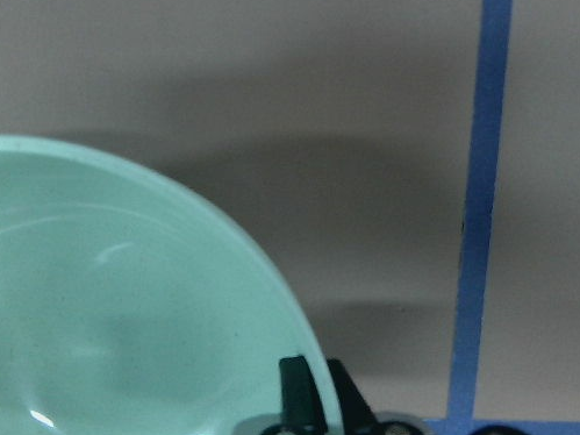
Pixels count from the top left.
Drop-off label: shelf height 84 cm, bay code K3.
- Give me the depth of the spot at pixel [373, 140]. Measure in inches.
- 7.0 inches
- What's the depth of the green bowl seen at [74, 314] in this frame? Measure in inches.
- 6.9 inches
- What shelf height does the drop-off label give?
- The label gives a shelf height of 84 cm.
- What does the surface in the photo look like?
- It is a plain greyish surface marked with blue lines that look like tape.
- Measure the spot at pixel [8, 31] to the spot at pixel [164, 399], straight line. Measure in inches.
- 5.2 inches
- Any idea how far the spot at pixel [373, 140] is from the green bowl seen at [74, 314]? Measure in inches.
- 4.5 inches
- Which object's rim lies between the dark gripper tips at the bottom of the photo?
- The rim of the pale green bowl lies between the gripper tips.
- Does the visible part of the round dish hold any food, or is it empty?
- The visible part of the dish is empty.
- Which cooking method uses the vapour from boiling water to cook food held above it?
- That method is called steaming.
